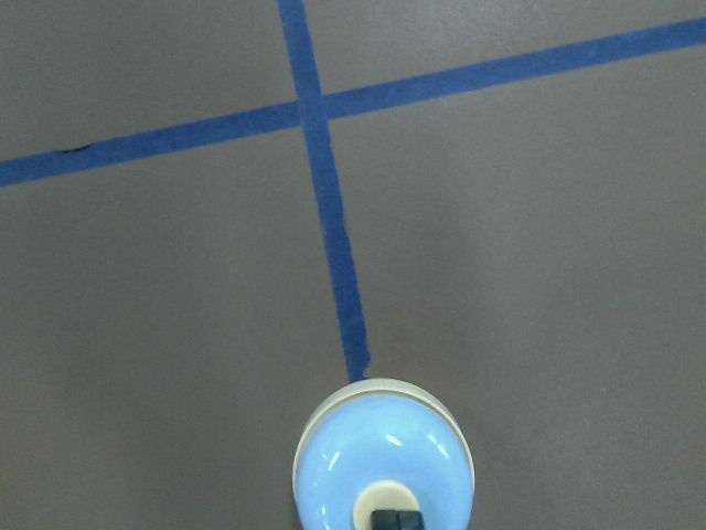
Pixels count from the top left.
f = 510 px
Question: If I drew a straight line from the bell located at (383, 465) to the spot at (311, 485), how long would it be in millimeters?
Answer: 24 mm.

Question: What distance is the bell located at (383, 465) from the camera at in millimeters?
Answer: 156 mm.

Question: Of the spot at (440, 221) and the spot at (311, 485), which sits deeper in the scene?
Answer: The spot at (440, 221).

Question: depth of the spot at (480, 435)
[millimeters]
Answer: 193 mm.

Question: What's the depth of the spot at (331, 290) in this frame in millimeters?
Answer: 197 mm.

Question: If I'm looking through this camera, how far away is the spot at (453, 263) in millimeters?
Answer: 195 mm.

Question: what depth is the spot at (290, 380) at
[millimeters]
Answer: 196 mm.

